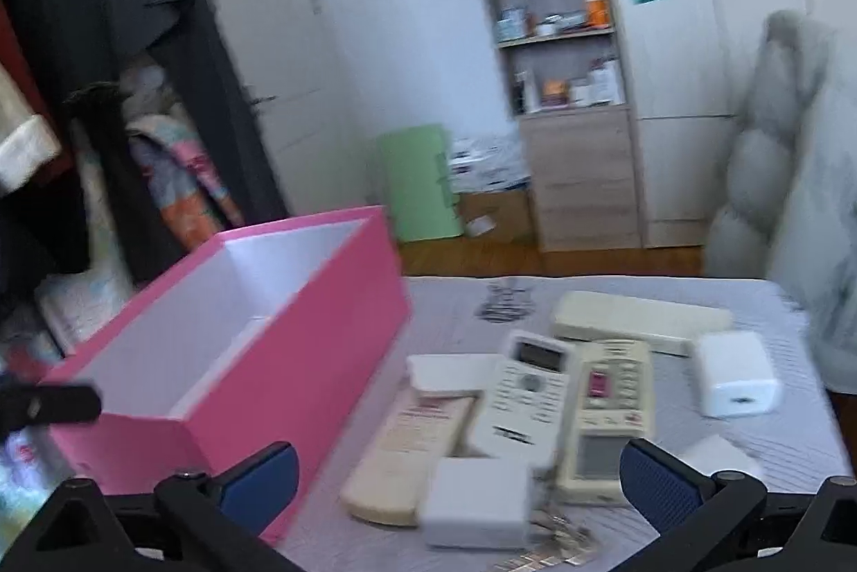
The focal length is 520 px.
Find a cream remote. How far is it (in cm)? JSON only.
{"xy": [610, 418], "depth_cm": 31.4}
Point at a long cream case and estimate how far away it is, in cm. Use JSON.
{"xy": [638, 322], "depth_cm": 39.2}
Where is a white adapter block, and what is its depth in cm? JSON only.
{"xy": [479, 505], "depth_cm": 26.4}
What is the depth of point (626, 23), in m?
1.592
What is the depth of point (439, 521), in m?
0.262
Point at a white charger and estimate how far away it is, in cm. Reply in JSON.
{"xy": [735, 373], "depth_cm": 30.4}
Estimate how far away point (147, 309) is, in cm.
40.6
